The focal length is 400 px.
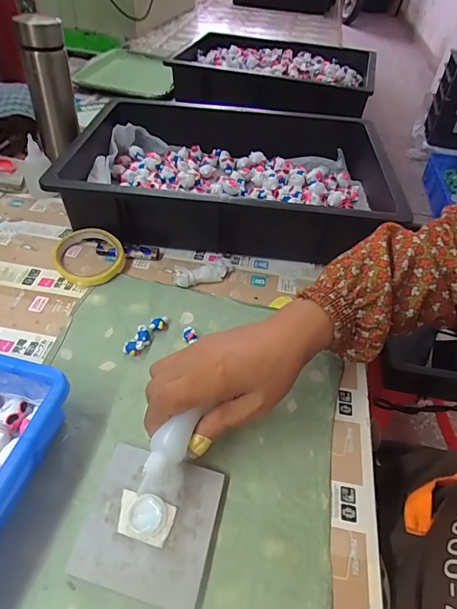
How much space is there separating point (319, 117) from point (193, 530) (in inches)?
24.27

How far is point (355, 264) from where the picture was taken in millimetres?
349

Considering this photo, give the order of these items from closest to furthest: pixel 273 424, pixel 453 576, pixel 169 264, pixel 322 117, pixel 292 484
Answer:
1. pixel 453 576
2. pixel 292 484
3. pixel 273 424
4. pixel 169 264
5. pixel 322 117

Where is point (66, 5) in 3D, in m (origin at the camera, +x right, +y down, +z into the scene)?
(-0.491, -0.909, 1.217)

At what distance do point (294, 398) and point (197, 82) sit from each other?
0.753 meters

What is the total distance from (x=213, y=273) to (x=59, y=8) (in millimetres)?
1220

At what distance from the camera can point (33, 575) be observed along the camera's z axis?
291mm

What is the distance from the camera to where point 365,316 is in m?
0.342

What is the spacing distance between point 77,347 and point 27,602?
218 mm

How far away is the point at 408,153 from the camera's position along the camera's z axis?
85.78 inches

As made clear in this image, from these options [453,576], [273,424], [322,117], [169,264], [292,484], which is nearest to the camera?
[453,576]

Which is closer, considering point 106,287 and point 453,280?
point 453,280

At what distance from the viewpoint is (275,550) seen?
312 mm

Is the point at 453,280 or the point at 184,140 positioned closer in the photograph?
the point at 453,280

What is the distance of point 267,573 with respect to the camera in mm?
301

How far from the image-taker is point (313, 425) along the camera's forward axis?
0.383 m

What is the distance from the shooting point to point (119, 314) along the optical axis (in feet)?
1.500

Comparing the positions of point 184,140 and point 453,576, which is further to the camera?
point 184,140

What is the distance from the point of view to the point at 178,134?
2.268 feet

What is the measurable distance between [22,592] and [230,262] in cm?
38.4

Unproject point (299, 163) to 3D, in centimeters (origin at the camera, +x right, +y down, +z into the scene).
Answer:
(12.4, -24.7, 70.4)

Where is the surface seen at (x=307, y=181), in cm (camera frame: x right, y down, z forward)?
(12.4, -19.2, 62.8)

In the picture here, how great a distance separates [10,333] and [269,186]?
407 mm
